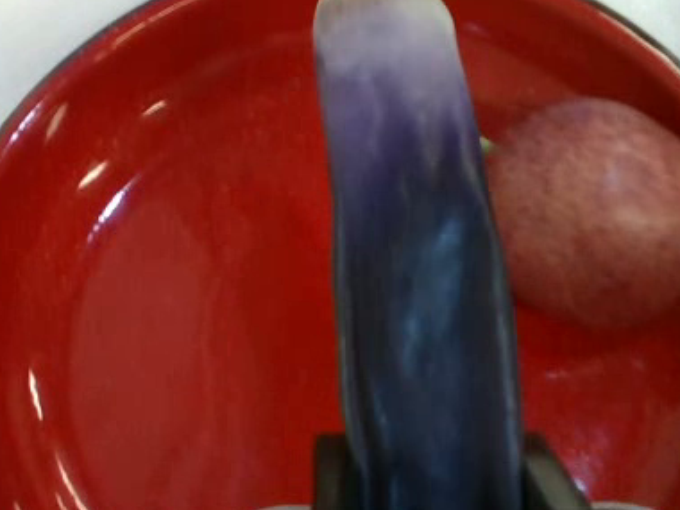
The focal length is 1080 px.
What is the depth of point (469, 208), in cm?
15.8
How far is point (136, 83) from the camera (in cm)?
35.3
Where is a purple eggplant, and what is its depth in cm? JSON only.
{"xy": [419, 308], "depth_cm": 15.5}
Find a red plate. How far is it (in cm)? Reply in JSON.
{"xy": [126, 362], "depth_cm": 34.5}
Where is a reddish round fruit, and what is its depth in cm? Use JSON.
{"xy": [598, 206], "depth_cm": 28.3}
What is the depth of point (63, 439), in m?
0.338
